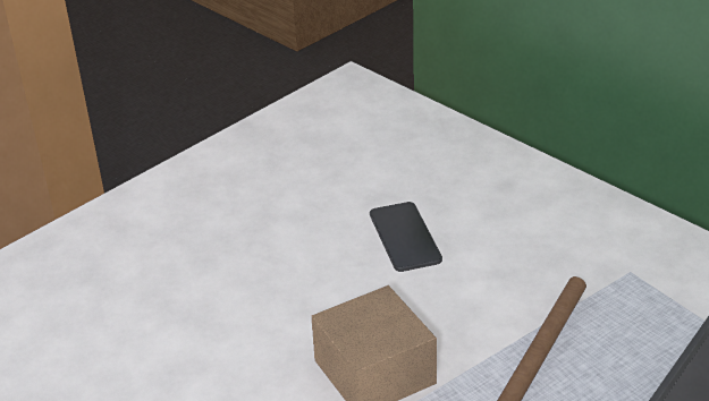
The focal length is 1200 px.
Input: What's the as-the-crow-flies distance from the phone seen at (405,237) to the box seen at (374,350)?
Output: About 1.0 ft.
Input: Between the spot at (377,236) and the box seen at (374,350), which is at greater depth?
Output: The spot at (377,236).
Input: Estimate the distance between the camera and the phone seen at (405,237).
Output: About 5.5 ft.
Input: I need to know which of the spot at (648,155) and the spot at (28,349) is farther from the camera.
Output: The spot at (648,155).
